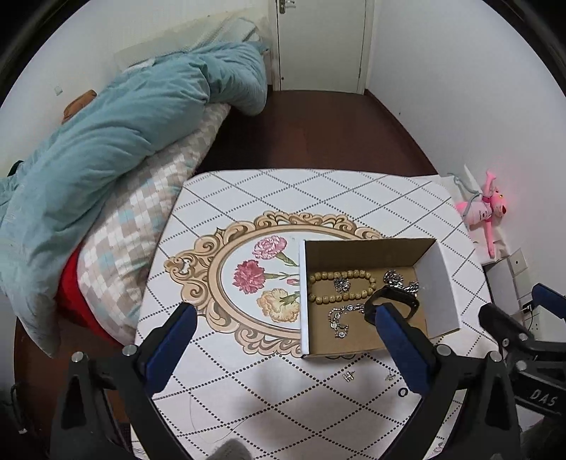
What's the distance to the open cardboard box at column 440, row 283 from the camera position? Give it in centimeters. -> 21.3
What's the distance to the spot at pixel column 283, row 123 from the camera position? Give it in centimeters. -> 135.7
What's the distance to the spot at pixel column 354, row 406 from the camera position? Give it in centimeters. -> 18.9
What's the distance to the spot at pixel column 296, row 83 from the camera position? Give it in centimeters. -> 172.9
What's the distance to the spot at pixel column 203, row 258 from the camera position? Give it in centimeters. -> 30.2
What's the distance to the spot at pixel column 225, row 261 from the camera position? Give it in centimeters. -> 29.9
